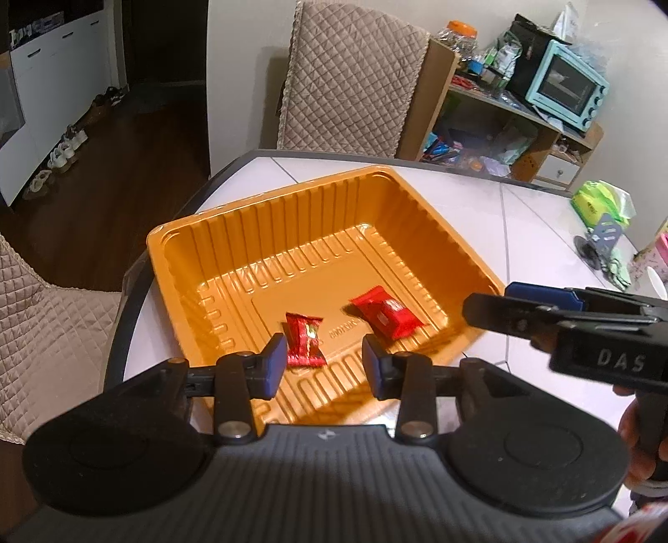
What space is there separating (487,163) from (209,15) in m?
1.234

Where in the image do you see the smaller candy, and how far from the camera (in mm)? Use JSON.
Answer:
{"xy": [304, 339], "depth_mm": 256}

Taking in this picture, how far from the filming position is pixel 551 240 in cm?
46.2

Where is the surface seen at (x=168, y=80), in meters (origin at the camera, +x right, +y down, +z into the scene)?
(-1.400, -1.625, 2.147)

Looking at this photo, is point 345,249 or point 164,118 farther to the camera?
point 164,118

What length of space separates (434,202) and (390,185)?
135mm

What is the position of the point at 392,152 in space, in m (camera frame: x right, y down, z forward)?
(0.246, -0.417, 1.094)

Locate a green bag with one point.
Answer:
(601, 205)

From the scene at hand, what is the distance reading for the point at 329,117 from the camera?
975 millimetres

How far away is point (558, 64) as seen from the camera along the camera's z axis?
0.744 metres

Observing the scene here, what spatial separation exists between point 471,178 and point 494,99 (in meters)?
0.569

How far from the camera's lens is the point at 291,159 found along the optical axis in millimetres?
448

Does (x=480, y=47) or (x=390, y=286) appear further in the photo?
(x=480, y=47)

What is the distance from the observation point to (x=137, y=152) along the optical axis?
1559 mm

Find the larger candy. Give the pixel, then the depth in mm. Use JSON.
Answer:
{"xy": [386, 318], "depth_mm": 273}

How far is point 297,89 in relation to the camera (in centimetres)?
88.1

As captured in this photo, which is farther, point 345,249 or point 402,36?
point 402,36

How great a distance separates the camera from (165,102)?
198.9 centimetres

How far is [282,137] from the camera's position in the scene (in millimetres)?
1006

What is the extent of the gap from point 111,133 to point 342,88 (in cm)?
177.3

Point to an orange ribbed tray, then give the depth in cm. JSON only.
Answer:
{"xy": [234, 234], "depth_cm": 28.3}

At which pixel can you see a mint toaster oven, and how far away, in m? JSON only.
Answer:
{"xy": [564, 86], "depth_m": 0.834}
